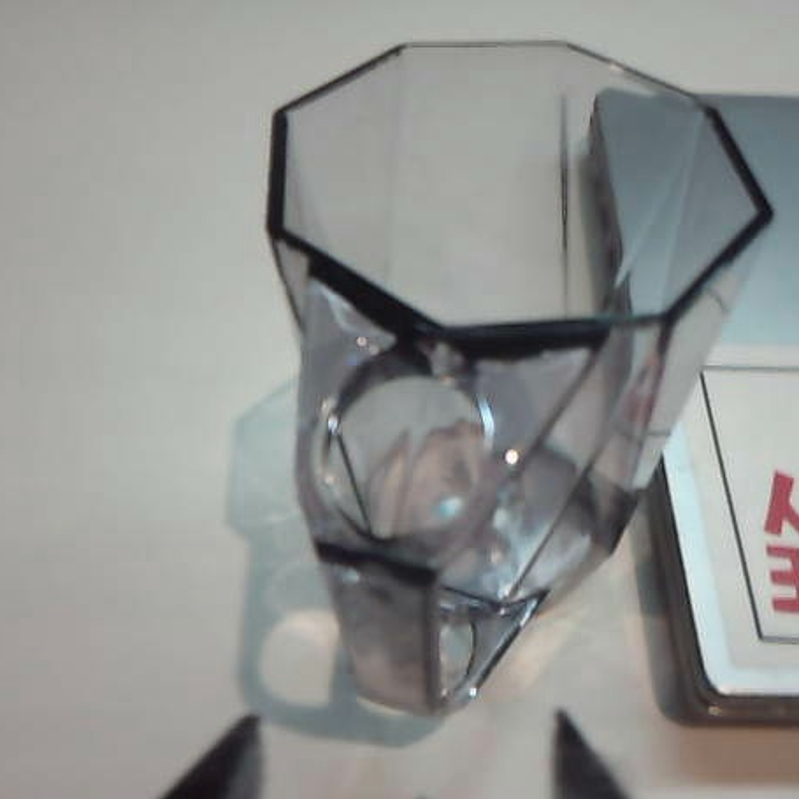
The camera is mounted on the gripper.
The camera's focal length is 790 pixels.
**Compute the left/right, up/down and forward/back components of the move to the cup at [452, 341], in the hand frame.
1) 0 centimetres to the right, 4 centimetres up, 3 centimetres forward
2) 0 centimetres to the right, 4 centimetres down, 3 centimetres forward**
1

